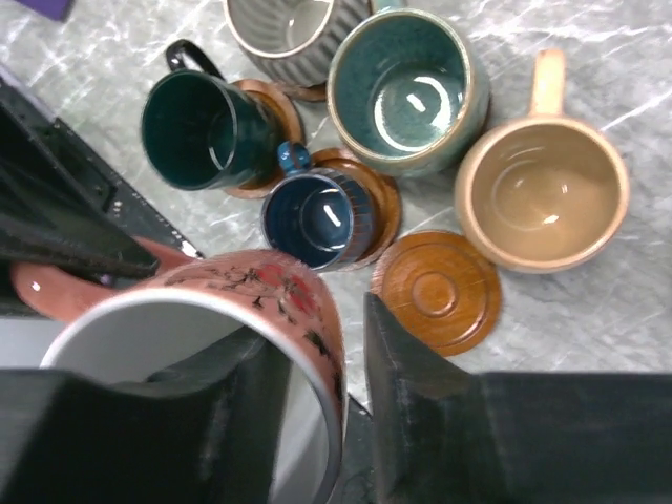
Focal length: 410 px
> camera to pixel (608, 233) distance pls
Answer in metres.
approximately 0.224 metres
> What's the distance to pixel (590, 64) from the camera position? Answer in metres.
approximately 0.298 metres
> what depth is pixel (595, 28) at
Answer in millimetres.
approximately 294 millimetres
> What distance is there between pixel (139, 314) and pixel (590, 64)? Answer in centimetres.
approximately 33.7 centimetres
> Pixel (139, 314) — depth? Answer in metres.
approximately 0.116 metres
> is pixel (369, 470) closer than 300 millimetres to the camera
no
